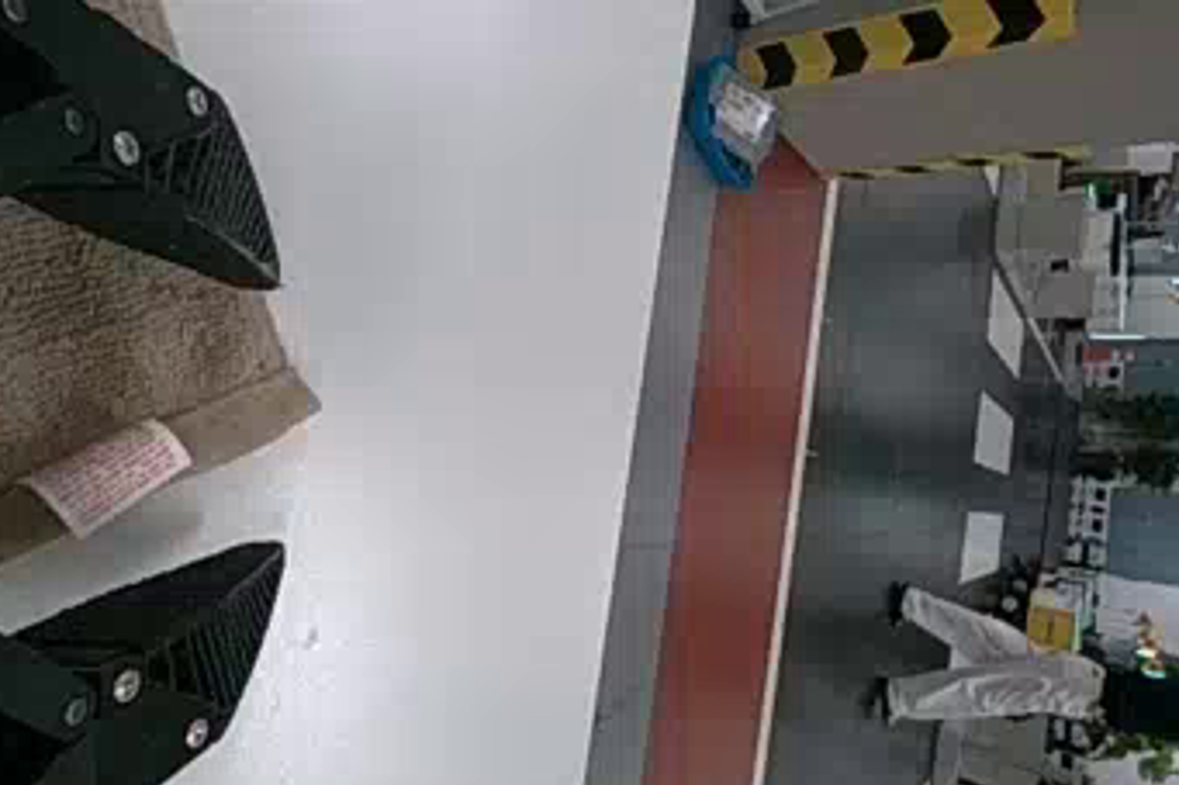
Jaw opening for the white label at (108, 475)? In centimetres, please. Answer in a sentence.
From the image, the width of the white label at (108, 475) is estimated at 1.7 centimetres.
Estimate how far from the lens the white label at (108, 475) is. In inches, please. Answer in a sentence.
Along the camera's viewing axis, the white label at (108, 475) is 7.0 inches out.
